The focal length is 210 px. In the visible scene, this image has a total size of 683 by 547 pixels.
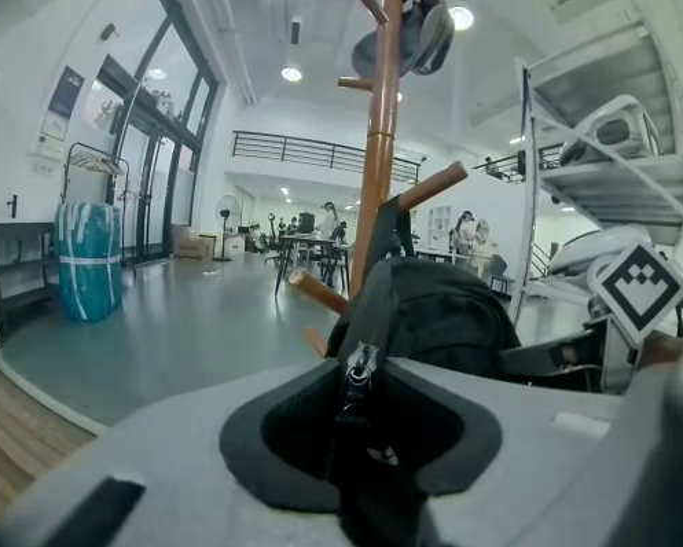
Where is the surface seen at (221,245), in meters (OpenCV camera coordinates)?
(-2.749, -0.615, 4.434)

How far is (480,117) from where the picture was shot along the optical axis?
13.133 feet

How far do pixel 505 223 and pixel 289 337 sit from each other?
4.300 meters

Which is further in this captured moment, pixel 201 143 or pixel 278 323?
pixel 201 143

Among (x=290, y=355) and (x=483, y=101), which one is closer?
(x=290, y=355)

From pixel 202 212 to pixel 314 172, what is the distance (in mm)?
2997

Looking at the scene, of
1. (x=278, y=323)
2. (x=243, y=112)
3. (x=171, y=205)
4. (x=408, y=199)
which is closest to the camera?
(x=408, y=199)

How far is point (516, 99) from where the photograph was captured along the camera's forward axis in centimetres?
295.8

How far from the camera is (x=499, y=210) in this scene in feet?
11.434

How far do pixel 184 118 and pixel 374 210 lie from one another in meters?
5.037

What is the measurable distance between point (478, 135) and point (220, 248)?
24.351 feet

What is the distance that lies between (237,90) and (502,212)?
6.919m

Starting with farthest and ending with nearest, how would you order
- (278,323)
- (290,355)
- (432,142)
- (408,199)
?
(432,142), (278,323), (290,355), (408,199)

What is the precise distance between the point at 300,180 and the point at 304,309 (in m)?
4.169

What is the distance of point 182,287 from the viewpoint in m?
2.394

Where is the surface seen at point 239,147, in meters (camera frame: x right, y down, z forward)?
(-2.812, -3.354, 4.807)

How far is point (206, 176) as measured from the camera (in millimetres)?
4063

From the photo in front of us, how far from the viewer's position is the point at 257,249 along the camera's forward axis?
16.896ft

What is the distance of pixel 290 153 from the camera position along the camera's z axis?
200.78 inches

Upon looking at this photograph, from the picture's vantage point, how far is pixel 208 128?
374.3cm

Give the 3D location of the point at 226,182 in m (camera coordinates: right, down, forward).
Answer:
(-3.136, -2.403, 4.941)

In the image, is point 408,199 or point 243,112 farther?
point 243,112

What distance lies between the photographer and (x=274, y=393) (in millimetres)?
74
